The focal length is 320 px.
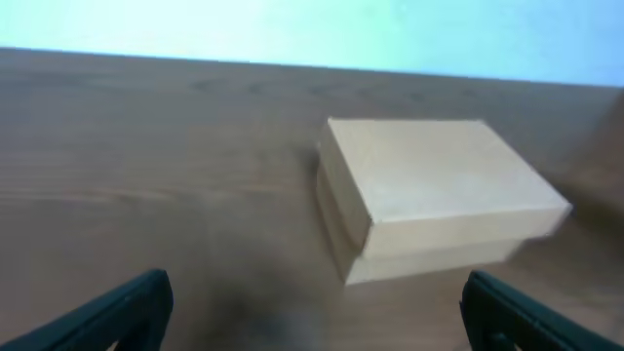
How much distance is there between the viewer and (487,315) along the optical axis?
0.082m

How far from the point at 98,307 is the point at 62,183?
34.4 centimetres

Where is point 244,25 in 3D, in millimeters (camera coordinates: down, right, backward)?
(-273, -128, -573)

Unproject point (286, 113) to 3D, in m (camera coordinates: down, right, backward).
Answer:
(-0.098, -0.045, -0.499)

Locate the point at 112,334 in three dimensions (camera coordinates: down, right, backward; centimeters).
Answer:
(3.5, -4.5, -7.0)

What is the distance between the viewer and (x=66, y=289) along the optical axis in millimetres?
255

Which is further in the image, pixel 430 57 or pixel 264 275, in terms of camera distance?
pixel 430 57

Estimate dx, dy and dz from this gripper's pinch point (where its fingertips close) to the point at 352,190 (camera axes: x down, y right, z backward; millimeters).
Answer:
(-22, 32, -161)

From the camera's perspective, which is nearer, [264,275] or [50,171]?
[264,275]

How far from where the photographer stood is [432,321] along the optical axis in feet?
0.938

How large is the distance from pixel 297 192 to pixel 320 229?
58mm

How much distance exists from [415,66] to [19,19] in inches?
28.53

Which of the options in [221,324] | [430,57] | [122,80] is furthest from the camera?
[430,57]

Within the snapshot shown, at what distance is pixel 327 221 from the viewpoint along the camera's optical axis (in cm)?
34.3

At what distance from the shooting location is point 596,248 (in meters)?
0.389

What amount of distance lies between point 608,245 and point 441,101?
0.343m

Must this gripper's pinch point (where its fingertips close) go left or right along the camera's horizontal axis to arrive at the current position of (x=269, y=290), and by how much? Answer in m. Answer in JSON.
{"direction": "left", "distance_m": 0.039}

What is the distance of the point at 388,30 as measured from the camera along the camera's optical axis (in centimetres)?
63.3

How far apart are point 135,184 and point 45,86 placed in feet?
0.847

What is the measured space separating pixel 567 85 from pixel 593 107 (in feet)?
0.364

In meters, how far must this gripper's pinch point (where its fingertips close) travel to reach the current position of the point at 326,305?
0.204

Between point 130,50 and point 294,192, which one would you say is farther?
point 130,50

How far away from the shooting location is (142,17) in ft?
1.741

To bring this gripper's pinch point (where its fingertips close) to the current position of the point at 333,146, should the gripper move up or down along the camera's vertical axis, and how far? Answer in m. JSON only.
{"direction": "up", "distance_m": 0.061}

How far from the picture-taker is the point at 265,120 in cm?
47.6

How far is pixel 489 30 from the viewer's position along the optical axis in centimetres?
68.1

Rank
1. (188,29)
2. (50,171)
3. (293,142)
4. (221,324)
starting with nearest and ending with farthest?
(221,324), (50,171), (293,142), (188,29)
